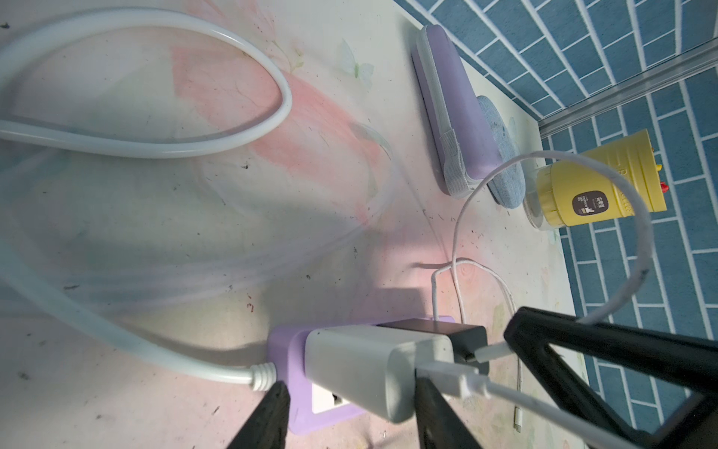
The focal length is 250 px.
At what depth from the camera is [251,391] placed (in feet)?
0.462

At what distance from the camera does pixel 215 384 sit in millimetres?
132

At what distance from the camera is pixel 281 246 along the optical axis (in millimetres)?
163

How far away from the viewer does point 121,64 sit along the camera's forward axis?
127 millimetres

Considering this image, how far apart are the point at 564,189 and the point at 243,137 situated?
0.471 meters

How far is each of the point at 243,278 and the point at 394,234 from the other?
13.5cm

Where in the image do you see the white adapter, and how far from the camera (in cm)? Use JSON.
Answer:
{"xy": [361, 361], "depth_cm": 9.9}

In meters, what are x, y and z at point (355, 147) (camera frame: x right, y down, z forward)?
(0.004, -0.075, 0.218)

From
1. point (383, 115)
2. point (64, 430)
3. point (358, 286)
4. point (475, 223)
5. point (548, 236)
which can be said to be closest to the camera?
point (64, 430)

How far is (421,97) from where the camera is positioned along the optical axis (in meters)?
0.295

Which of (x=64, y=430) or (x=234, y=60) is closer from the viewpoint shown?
(x=64, y=430)

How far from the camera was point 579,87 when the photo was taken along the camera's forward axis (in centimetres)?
50.0

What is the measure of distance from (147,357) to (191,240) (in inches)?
2.14

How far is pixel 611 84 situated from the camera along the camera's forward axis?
1.643 ft

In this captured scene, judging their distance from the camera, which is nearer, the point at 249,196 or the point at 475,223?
the point at 249,196

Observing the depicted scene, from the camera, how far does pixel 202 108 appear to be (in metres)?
0.147

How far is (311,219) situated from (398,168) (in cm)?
11.5

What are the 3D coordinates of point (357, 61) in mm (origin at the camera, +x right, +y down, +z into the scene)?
(6, -157, 237)
